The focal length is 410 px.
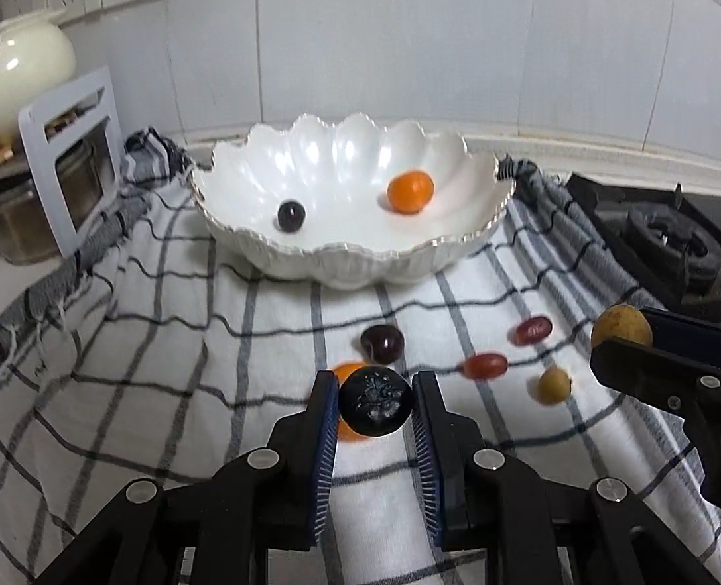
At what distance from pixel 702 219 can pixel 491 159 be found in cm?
28.4

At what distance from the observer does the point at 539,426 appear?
0.227 meters

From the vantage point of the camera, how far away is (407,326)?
28.6 cm

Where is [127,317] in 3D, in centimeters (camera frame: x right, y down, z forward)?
(-18.7, 2.1, 28.9)

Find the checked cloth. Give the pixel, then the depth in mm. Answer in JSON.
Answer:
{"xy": [147, 378], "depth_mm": 249}

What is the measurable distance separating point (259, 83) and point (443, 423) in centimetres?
46.3

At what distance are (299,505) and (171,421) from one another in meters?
0.190

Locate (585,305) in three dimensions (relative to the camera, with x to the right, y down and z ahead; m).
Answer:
(0.182, 0.012, 0.295)

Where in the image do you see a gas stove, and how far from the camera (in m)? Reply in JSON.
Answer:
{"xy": [664, 232], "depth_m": 0.324}

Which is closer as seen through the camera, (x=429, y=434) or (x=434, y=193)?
(x=429, y=434)

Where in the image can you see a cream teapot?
(11, 80)

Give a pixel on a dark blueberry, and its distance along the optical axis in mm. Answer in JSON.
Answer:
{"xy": [375, 401], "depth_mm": 116}

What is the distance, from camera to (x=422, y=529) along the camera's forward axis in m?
0.182

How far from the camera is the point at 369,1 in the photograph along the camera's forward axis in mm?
379

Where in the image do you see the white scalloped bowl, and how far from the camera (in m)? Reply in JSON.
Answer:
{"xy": [312, 154], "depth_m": 0.445}

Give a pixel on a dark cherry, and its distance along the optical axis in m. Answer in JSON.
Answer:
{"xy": [381, 344], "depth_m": 0.256}

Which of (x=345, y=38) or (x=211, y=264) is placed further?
(x=345, y=38)

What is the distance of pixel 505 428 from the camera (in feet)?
0.746

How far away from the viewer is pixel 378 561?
169mm

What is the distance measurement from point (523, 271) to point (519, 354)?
101 mm

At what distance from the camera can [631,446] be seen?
20.7 centimetres

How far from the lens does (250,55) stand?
408 millimetres

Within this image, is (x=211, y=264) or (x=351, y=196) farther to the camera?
(x=351, y=196)
